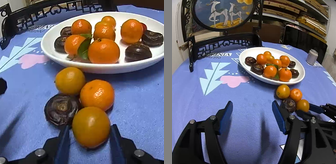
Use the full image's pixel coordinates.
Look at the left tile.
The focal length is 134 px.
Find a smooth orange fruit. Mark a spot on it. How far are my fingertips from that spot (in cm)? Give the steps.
Where the fingertips would meet: at (89, 130), depth ≈ 12.9 cm
Smooth orange fruit: at (90, 126), depth ≈ 10.8 cm
Ahead = object depth - fingertip depth = 10.8 - 12.9 = -2.1 cm
Right of the fingertips ≈ 0.1 cm
Down from the fingertips ≈ -0.9 cm
Straight-line distance = √(ahead² + right² + down²) = √((-2.1)² + 0.1² + (-0.9)²) = 2.3 cm
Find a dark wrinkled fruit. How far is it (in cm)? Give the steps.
Location: (61, 108)
Edges: (52, 123), (68, 95)
Size in pixels = √((68 - 52)² + (123 - 95)²) = 32 px
Actual size ≈ 3.5 cm
Distance from the camera = focal length × actual size / size in pixels = 134 × 3.5 / 32 = 14.7 cm
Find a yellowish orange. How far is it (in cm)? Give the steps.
Location: (70, 80)
Edges: (62, 93), (77, 68)
Size in pixels = √((77 - 62)² + (93 - 68)²) = 29 px
Actual size ≈ 3.5 cm
Distance from the camera = focal length × actual size / size in pixels = 134 × 3.5 / 29 = 16.2 cm
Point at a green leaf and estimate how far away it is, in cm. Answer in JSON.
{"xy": [84, 48], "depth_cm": 18.8}
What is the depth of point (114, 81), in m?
0.182
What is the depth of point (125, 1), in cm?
86.4
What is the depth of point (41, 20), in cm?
40.0
